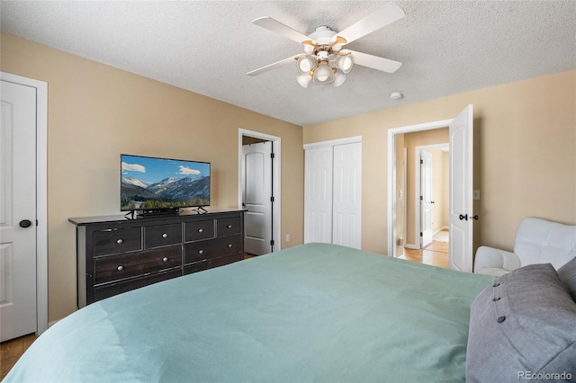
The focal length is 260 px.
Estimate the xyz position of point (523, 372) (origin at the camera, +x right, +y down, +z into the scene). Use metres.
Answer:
(0.51, 0.39, 0.56)

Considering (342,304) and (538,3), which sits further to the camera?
(538,3)

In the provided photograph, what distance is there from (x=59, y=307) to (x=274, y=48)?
9.59 ft

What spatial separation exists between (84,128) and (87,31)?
85 cm

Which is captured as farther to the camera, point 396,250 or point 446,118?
point 396,250

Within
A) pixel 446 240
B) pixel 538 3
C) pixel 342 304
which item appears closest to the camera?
pixel 342 304

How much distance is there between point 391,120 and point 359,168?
87 cm

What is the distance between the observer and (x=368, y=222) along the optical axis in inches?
162

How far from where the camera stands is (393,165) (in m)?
3.87

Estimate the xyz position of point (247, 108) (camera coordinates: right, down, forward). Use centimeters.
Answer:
(-61, -123, 383)

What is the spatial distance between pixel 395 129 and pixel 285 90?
1.76 m

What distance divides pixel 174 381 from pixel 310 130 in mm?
4546

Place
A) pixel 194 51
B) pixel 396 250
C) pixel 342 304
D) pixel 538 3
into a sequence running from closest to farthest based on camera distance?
pixel 342 304 < pixel 538 3 < pixel 194 51 < pixel 396 250

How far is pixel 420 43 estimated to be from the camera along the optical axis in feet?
7.00

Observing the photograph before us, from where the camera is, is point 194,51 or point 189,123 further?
point 189,123

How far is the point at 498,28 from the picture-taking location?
1911mm

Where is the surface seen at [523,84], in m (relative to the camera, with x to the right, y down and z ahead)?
(2.57, -1.17, 2.82)

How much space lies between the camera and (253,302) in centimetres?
115

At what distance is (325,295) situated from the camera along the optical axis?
1.22m

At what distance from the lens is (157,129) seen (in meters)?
2.90

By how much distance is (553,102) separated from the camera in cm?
267

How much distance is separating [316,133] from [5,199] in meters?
4.03

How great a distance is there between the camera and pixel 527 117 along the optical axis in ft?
9.20
